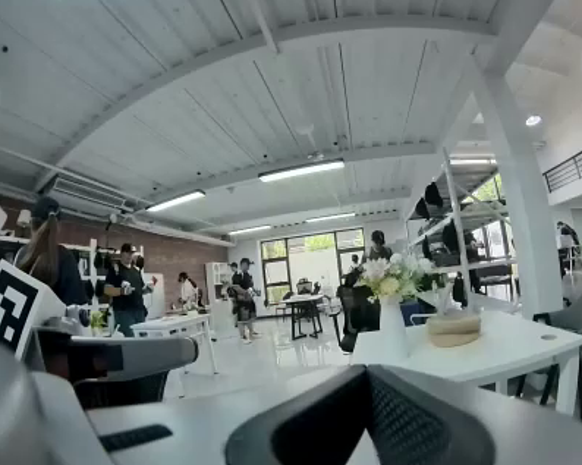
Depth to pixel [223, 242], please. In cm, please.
I'd say 546 centimetres.
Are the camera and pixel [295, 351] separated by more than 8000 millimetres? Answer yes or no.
no
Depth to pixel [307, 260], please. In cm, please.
Its depth is about 480 centimetres.
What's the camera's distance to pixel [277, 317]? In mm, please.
4901 millimetres from the camera.
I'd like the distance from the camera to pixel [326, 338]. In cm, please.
375 centimetres or so.
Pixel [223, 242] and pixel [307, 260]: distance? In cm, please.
Straight line: 209 centimetres.
